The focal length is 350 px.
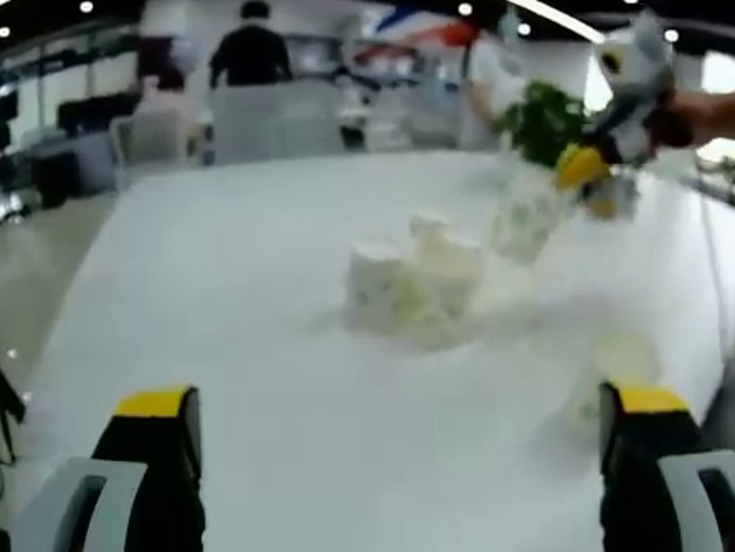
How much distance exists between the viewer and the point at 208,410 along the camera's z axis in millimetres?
267

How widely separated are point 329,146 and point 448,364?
1029mm

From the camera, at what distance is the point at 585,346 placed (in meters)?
0.345

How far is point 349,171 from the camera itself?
38.63 inches

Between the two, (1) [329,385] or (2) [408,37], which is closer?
(1) [329,385]

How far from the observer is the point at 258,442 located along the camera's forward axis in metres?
0.248

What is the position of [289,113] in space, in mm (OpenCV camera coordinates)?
(-269, -541, 1078)

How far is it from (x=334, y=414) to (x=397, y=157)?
104.4cm

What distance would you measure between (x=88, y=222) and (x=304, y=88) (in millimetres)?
2777

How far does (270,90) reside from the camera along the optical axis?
1.022 meters

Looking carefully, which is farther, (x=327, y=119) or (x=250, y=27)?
(x=250, y=27)

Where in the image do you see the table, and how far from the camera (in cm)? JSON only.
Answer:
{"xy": [240, 329], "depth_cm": 36.6}

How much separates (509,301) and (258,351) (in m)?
0.307

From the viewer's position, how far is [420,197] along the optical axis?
78.8 centimetres

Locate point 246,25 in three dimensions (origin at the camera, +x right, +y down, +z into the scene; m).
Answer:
(-0.866, -1.676, 1.859)

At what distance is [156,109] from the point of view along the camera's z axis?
158.1 centimetres

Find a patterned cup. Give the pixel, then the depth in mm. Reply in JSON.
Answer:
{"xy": [527, 214], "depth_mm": 295}

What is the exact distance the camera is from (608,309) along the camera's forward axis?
1.319 ft

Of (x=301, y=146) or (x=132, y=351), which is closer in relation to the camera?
(x=132, y=351)
